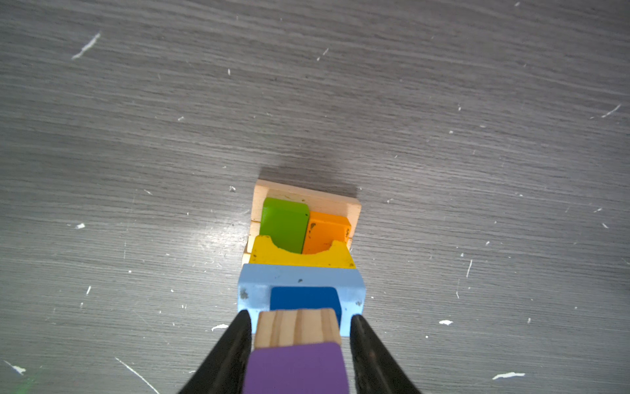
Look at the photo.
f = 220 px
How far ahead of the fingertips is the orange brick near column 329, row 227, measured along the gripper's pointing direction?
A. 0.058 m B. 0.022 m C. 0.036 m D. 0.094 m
A

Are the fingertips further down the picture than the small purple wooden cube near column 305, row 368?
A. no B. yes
A

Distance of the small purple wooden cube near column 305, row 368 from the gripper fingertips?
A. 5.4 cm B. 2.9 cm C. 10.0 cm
B

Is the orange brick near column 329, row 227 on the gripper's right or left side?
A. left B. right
B

